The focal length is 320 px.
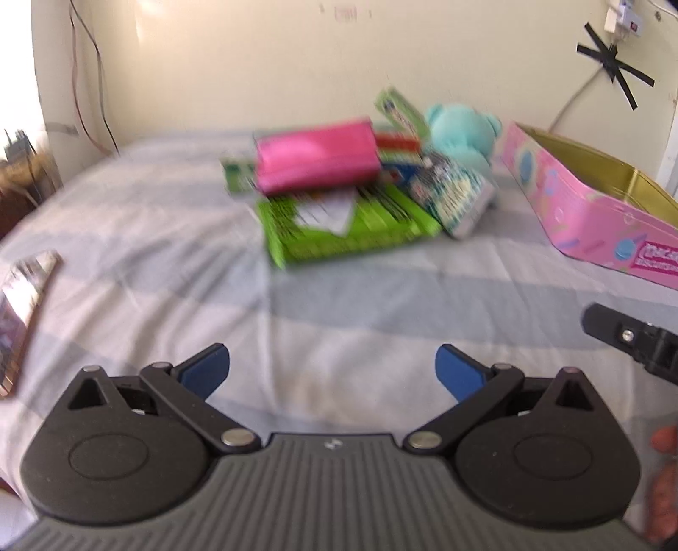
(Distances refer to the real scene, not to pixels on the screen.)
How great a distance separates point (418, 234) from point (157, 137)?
588 mm

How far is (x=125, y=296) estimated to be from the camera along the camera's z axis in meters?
0.191

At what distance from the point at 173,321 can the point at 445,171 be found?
24.2 centimetres

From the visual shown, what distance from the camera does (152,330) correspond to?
0.172m

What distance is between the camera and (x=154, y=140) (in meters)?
0.510

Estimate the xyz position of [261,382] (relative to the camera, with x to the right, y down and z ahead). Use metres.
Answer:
(-0.040, 0.052, 0.154)

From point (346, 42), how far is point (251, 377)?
19.96 inches

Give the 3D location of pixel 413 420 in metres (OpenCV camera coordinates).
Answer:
(0.036, 0.067, 0.140)

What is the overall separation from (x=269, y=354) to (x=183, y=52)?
0.604 metres

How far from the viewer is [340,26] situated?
0.390 meters

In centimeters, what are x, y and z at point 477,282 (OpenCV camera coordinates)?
(9.9, 0.1, 21.3)

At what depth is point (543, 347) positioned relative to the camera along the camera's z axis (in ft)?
0.556

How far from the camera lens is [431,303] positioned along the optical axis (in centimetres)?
19.8

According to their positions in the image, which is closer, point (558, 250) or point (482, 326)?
point (482, 326)

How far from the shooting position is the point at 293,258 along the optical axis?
211mm

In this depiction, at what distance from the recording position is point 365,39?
399mm

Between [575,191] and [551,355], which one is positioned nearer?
[551,355]

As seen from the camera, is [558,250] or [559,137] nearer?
[558,250]

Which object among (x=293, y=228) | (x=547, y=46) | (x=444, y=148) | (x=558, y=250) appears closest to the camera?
(x=293, y=228)

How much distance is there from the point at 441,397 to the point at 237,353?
112 mm

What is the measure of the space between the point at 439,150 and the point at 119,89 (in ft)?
2.257

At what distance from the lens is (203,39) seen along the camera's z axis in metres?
0.414

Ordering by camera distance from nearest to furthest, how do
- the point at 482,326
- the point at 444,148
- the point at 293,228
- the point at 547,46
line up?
the point at 482,326 < the point at 293,228 < the point at 444,148 < the point at 547,46
